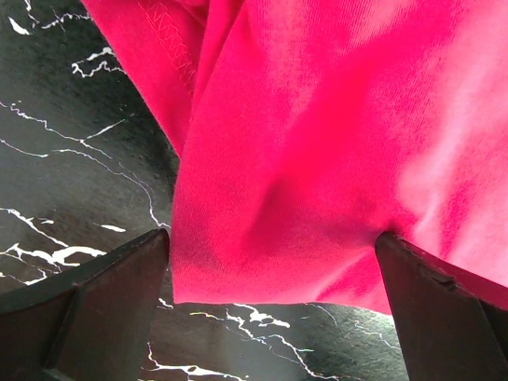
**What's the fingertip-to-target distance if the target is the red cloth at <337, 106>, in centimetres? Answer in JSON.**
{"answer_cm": 6.1}

